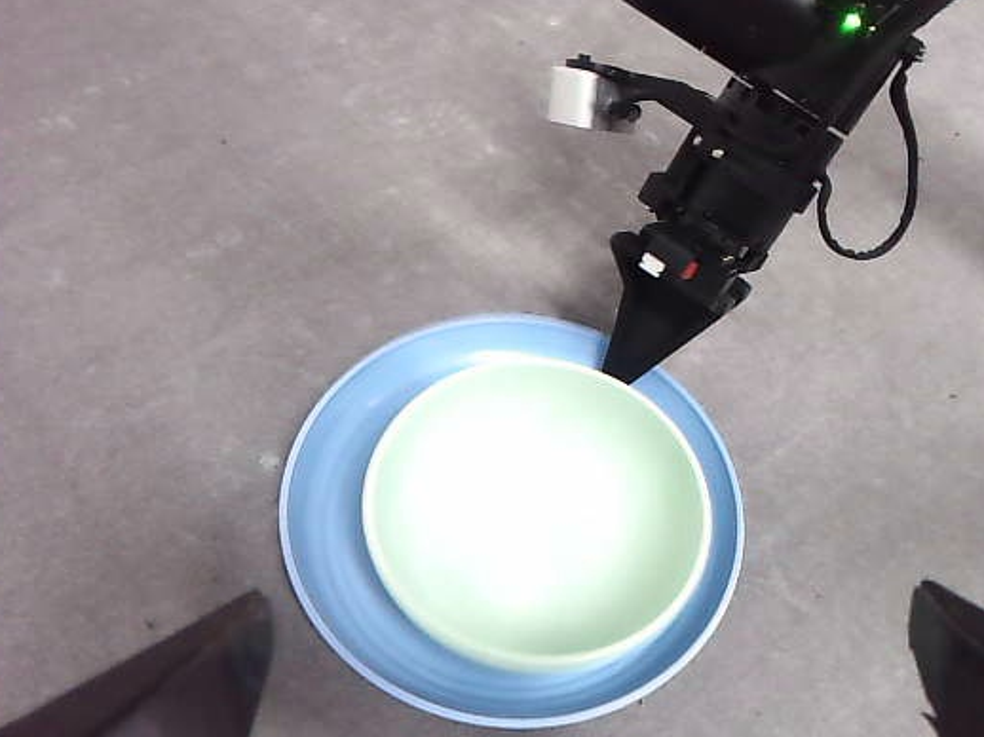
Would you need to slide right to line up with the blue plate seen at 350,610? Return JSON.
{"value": false}
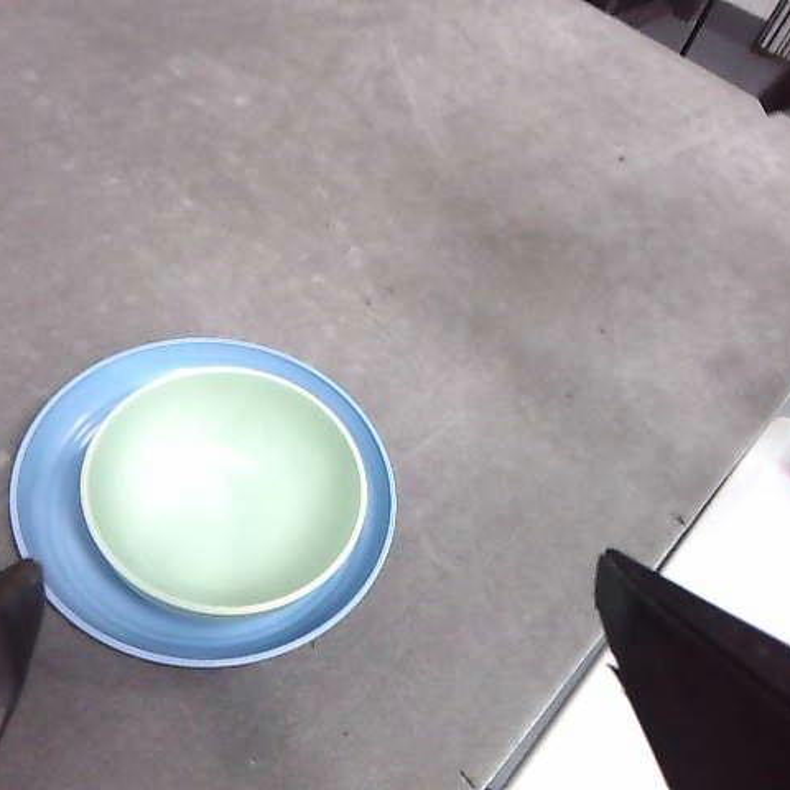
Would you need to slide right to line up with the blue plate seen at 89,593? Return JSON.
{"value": false}
